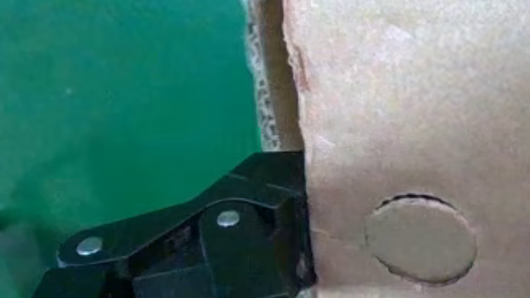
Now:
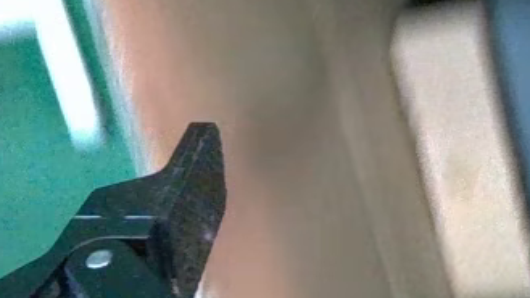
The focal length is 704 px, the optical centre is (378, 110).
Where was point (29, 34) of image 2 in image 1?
out of view
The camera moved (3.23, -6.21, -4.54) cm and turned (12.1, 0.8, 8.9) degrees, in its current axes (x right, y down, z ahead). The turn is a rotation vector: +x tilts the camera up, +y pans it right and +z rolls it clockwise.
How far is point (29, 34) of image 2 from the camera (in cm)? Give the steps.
Same point in image 1: out of view, so can't triangulate
Estimated depth ≈ 124.8 cm
